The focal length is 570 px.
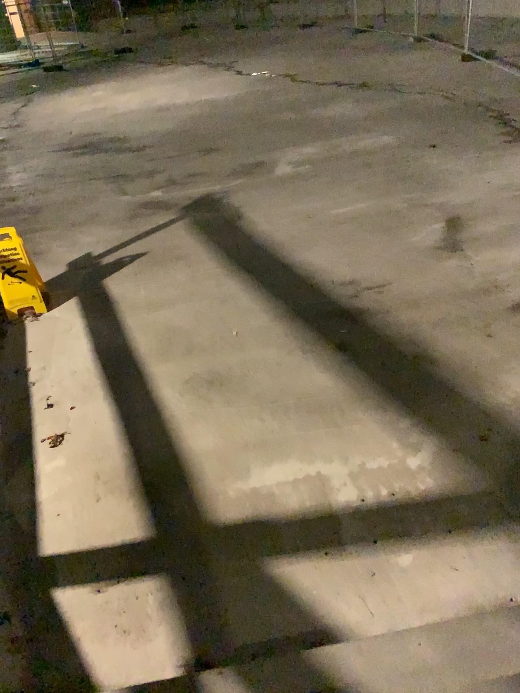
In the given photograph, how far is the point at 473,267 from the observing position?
13.7ft

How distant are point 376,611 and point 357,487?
24.3 inches

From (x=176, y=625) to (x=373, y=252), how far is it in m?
3.23

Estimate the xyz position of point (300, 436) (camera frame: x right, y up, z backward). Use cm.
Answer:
(22, -51, -299)

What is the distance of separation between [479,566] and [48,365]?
2.77 metres

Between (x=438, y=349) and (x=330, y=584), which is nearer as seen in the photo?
(x=330, y=584)

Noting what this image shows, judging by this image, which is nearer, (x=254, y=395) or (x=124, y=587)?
(x=124, y=587)

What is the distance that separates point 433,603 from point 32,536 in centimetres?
176

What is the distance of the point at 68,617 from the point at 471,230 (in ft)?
13.1

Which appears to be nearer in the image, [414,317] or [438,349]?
[438,349]

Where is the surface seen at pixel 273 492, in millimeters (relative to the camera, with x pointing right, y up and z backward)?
(69, -723, -2699)

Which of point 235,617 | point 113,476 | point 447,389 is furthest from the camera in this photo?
point 447,389

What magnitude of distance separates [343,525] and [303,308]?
182 cm

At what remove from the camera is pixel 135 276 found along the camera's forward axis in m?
4.63

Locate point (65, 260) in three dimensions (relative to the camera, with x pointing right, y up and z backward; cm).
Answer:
(-169, 69, -500)

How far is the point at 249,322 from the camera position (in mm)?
3918

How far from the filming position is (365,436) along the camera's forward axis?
294 cm

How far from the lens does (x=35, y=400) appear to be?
3.43 m

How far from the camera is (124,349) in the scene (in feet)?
12.5

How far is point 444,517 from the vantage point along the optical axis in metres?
2.49

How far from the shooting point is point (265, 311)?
13.2 ft

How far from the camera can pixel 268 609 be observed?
221cm

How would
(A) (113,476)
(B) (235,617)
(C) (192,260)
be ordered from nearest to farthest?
(B) (235,617)
(A) (113,476)
(C) (192,260)
